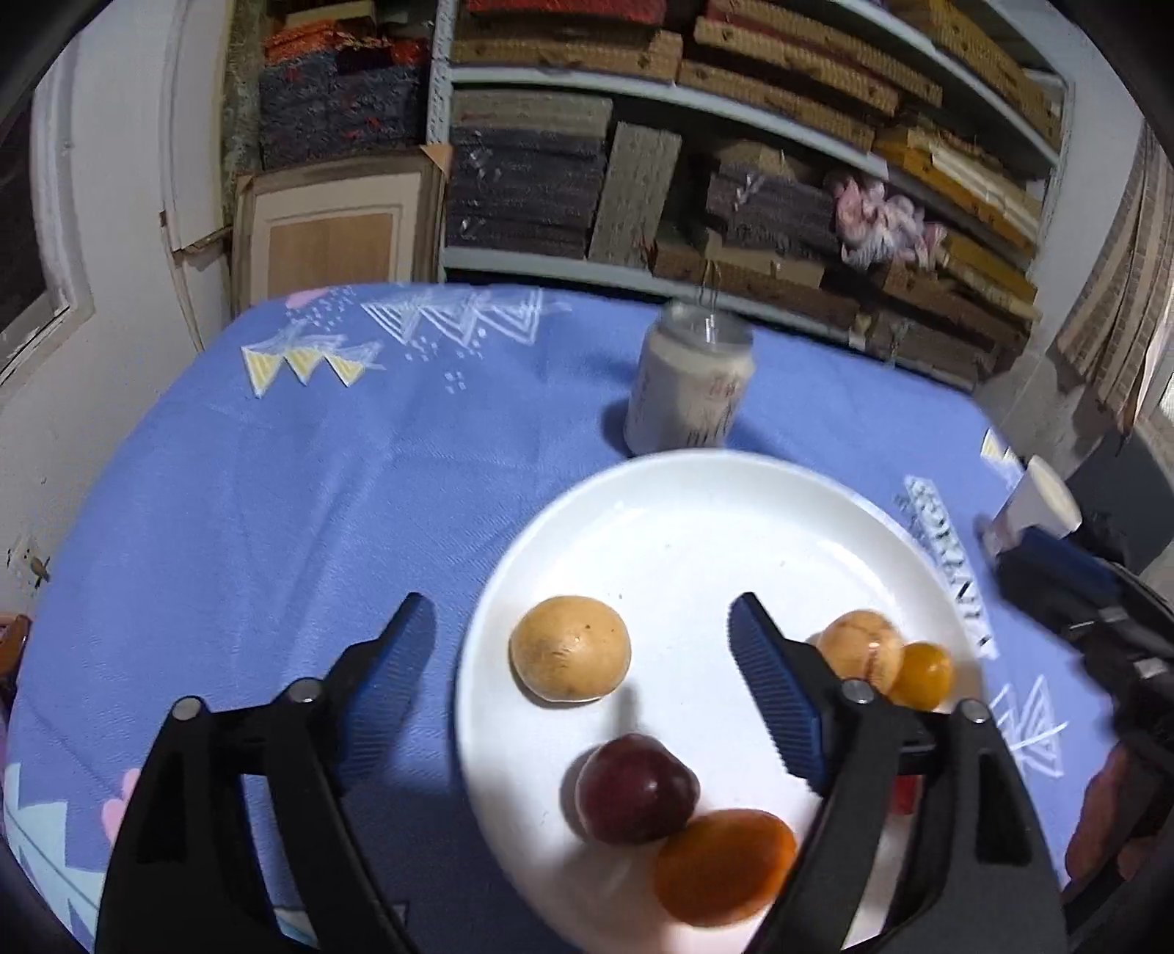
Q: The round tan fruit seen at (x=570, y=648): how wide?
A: 0.045 m.
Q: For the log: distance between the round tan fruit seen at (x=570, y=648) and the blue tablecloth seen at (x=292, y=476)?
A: 0.192 m.
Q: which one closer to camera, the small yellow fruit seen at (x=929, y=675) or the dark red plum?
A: The dark red plum.
